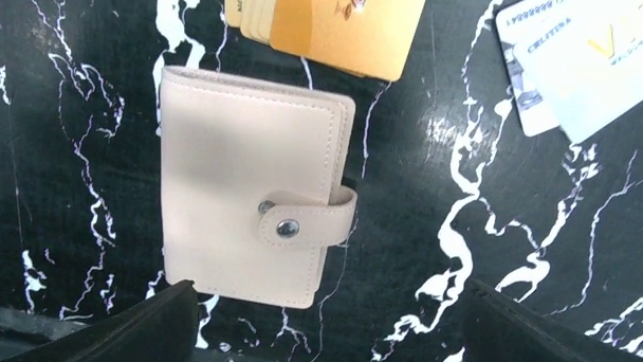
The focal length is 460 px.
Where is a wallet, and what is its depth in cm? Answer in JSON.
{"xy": [256, 200], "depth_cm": 19.8}
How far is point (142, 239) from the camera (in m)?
0.23
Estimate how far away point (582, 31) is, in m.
0.18
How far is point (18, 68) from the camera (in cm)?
19.0
